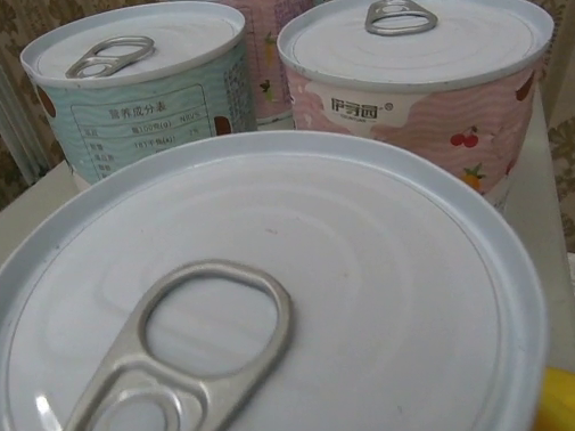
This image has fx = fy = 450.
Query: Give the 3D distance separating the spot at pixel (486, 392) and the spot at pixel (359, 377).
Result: Roughly 1.6 cm
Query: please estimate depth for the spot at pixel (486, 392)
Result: Roughly 5.9 cm
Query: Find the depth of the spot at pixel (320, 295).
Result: Roughly 7.1 cm
